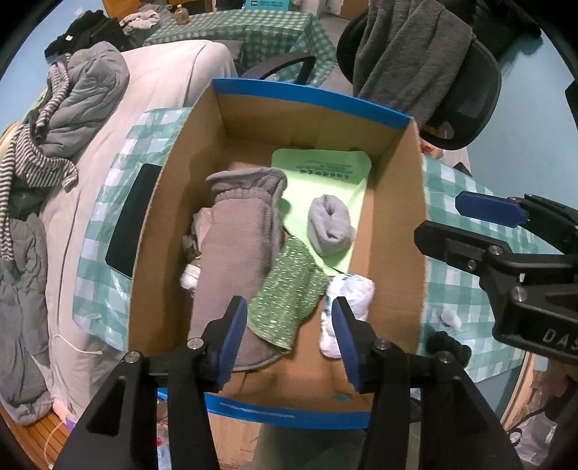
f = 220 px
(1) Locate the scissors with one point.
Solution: Not found.
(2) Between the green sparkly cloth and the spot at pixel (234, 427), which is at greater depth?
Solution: The spot at pixel (234, 427).
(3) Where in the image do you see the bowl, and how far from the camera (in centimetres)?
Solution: Bowl not visible.
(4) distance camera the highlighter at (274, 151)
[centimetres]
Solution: No highlighter in view.
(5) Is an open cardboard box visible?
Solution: Yes.
